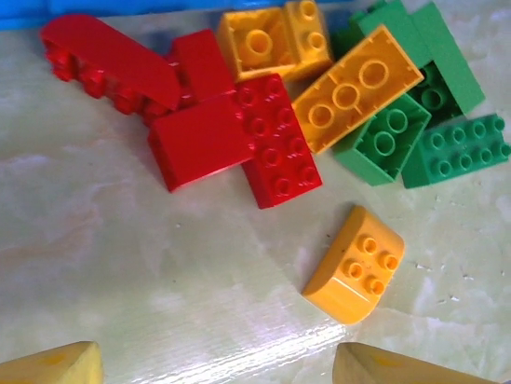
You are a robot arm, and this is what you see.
Q: Suppose the small red studded plastic brick at (199, 140) is dragged straight away from the red lego at (282, 172). Which way does it move in the camera's view, left or right?
A: left
Q: If the small red studded plastic brick at (199, 140) is dragged toward the red lego at (282, 172), which side of the small red studded plastic brick at (199, 140) leads, right or left?
A: right
